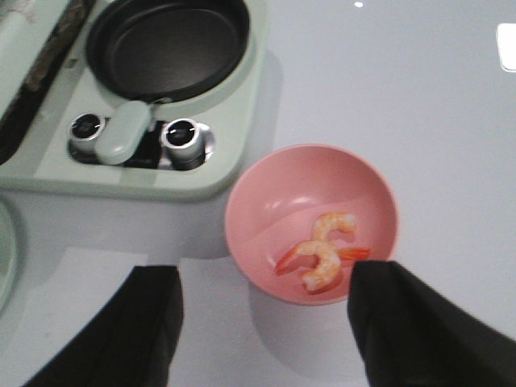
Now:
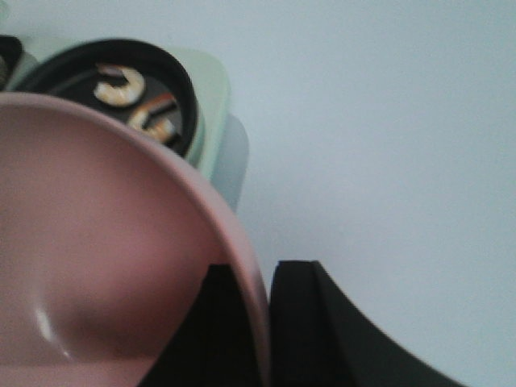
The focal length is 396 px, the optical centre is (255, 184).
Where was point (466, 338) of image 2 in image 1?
[469, 185]
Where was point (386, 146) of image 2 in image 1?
[391, 65]
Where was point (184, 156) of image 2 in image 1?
[241, 58]
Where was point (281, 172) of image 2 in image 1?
[310, 88]
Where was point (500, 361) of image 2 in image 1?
[498, 198]
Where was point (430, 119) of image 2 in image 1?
[423, 45]
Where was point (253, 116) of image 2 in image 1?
[282, 52]
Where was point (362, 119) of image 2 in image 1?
[370, 49]
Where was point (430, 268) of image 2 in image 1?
[436, 142]
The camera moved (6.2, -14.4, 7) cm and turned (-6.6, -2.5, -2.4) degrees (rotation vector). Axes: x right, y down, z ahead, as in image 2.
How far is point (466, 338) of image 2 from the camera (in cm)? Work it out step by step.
In image 1: (469, 185)
Lens distortion: small
With the camera's turn undone = (469, 185) rotated by (6.6, 2.5, 2.4) degrees = (494, 148)
Shift in y = 148 − 338 = -190 px
Pixels from centre = 148 − 184 = -36 px
Depth = (focal length × move down − pixels from centre × move ahead) / shift = (396 × (-14.4) − (-36) × 7) / (-190) = (-5702.4 − (-252)) / (-190) = -5450.4 / (-190) = 28.7 cm
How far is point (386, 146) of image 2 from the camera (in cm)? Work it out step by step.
In image 1: (391, 65)
Lens distortion: small
With the camera's turn undone = (391, 65) rotated by (6.6, 2.5, 2.4) degrees = (423, 17)
Shift in y = 17 − 146 = -129 px
Pixels from centre = 17 − 184 = -167 px
Depth = (focal length × move down − pixels from centre × move ahead) / shift = (396 × (-14.4) − (-167) × 7) / (-129) = (-5702.4 − (-1169)) / (-129) = -4533.4 / (-129) = 35.1 cm
